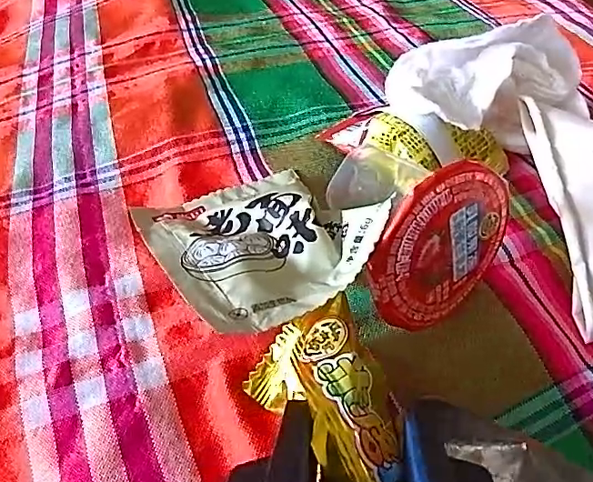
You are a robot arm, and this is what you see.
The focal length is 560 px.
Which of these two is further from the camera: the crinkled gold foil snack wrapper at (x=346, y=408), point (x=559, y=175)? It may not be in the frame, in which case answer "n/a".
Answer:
Point (x=559, y=175).
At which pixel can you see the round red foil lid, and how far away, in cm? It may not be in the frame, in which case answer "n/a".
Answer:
(x=437, y=245), 13.6 cm
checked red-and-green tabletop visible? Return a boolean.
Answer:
True
